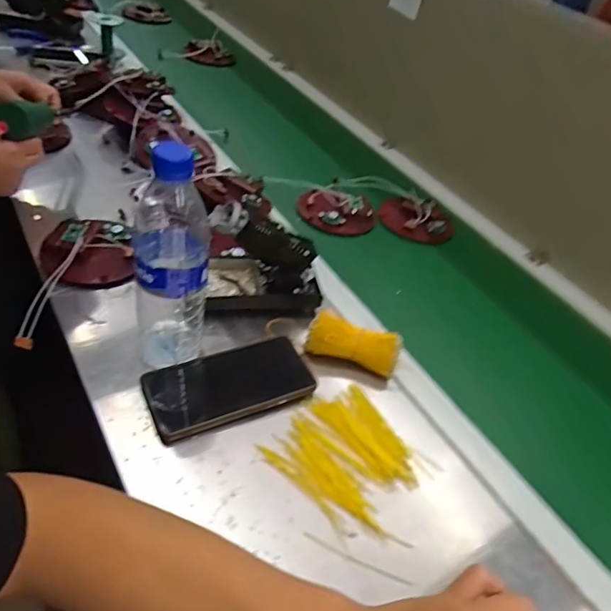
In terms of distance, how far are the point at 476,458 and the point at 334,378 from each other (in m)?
0.170

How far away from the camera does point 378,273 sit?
0.934 metres

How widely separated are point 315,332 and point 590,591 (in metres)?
0.342

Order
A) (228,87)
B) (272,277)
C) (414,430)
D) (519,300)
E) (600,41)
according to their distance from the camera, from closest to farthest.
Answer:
(414,430), (272,277), (600,41), (519,300), (228,87)

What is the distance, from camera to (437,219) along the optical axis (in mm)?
846

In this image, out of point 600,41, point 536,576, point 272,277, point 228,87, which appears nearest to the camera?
point 536,576

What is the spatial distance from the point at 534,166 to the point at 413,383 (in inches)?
18.75

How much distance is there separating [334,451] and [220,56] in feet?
3.708

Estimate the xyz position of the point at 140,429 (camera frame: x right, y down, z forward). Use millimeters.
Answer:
(-154, 116, 477)

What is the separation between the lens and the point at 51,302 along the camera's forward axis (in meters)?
0.606

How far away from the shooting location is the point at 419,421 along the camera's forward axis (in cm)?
56.2

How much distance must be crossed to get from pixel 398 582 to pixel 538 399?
0.665 metres

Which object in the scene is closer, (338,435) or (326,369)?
(338,435)

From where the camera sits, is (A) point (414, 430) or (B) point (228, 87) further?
(B) point (228, 87)

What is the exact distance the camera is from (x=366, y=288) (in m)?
0.949

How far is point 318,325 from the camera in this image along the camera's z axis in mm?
563

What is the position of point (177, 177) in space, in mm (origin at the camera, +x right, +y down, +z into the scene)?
(-99, -98, 403)

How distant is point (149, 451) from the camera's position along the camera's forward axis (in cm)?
46.3

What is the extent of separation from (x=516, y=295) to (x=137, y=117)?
2.321ft

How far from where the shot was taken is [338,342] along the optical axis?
0.563 m

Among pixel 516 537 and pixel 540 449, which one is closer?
pixel 516 537

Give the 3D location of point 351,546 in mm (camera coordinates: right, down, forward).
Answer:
(39, 201, 426)

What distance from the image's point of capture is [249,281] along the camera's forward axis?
2.124 feet
